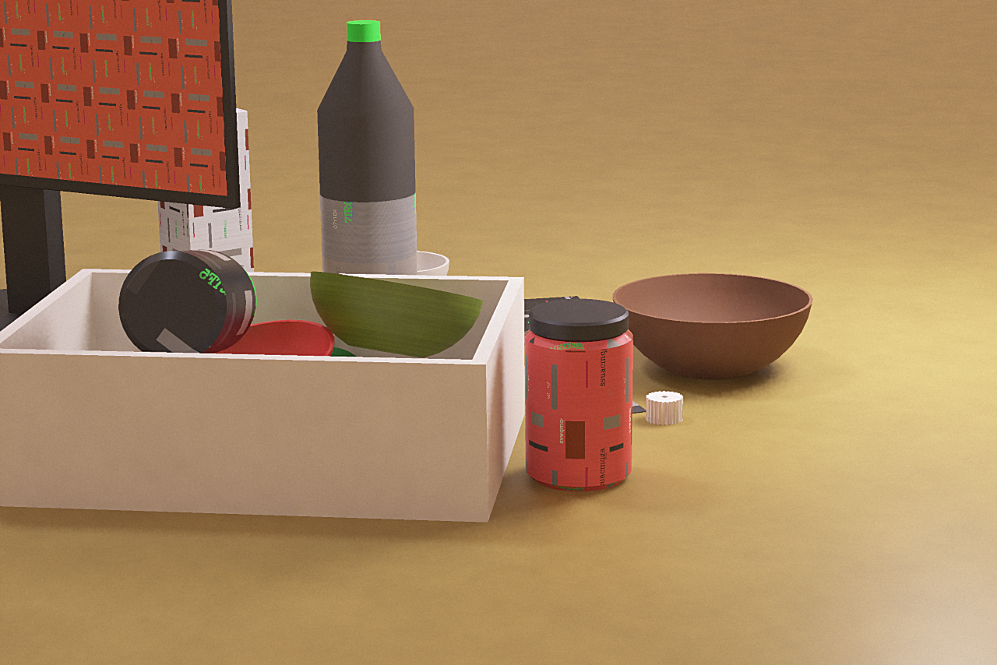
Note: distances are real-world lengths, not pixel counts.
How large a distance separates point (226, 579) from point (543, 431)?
11.20 inches

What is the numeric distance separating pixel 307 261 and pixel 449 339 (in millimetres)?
703

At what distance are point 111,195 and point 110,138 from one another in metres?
0.055

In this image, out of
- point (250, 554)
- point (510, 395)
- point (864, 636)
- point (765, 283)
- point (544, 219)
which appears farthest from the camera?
point (544, 219)

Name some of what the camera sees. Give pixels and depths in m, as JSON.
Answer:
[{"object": "bottle", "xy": [367, 163], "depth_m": 1.833}, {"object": "bowl", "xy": [392, 314], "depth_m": 1.579}]

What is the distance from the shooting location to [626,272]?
222.6 centimetres

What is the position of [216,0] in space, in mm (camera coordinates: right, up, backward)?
(-252, 297, -1833)

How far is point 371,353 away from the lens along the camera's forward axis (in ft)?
5.689

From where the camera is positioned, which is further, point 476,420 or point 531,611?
point 476,420

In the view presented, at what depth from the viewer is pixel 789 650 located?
1275 millimetres

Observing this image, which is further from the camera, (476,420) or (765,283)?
(765,283)

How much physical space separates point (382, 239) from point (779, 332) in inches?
14.41

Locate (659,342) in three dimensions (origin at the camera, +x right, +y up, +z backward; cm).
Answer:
(14.1, -0.9, -180.1)

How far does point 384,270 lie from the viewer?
186.2cm

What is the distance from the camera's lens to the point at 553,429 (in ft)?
5.063

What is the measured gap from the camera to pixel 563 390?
1532 mm

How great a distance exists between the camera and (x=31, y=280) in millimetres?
2024

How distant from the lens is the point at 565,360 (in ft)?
5.003
